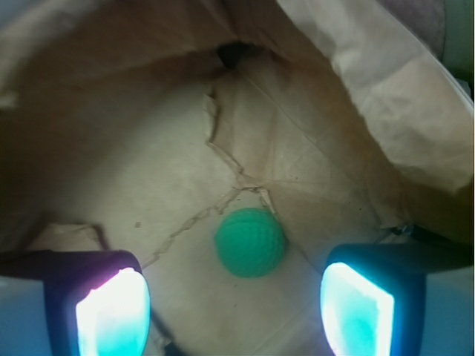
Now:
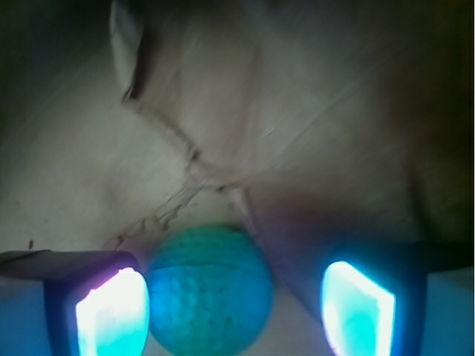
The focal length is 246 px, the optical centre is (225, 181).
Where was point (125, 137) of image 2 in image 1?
[199, 160]
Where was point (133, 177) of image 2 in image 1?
[203, 183]
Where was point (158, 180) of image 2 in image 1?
[218, 185]
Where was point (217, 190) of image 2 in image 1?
[252, 190]
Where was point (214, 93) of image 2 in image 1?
[250, 136]
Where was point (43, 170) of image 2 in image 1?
[148, 179]
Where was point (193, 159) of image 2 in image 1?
[239, 173]
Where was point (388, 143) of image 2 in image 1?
[350, 163]
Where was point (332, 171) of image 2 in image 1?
[318, 180]
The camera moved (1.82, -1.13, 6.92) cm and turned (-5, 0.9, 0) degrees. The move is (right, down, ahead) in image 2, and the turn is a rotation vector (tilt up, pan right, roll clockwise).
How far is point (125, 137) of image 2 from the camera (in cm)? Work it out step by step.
Same point in image 1: (199, 160)
Lens distortion: small
Without the rotation = (199, 160) rotated by (5, -0.9, 0) degrees = (195, 138)
Disparity in x = 195 − 125 = 70 px
Pixels from centre = 195 − 225 = -30 px
Depth = (focal length × move right − pixels from centre × move ahead) / disparity = (246 × 1.82 − (-30) × 6.92) / 70 = (447.72 − (-207.6)) / 70 = 655.32 / 70 = 9.4 cm
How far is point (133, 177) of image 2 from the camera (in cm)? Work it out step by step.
Same point in image 1: (203, 183)
Lens distortion: small
Without the rotation = (203, 183) rotated by (5, -0.9, 0) degrees = (199, 161)
Disparity in x = 199 − 133 = 66 px
Pixels from centre = 199 − 225 = -26 px
Depth = (focal length × move right − pixels from centre × move ahead) / disparity = (246 × 1.82 − (-26) × 6.92) / 66 = (447.72 − (-179.92)) / 66 = 627.64 / 66 = 9.5 cm
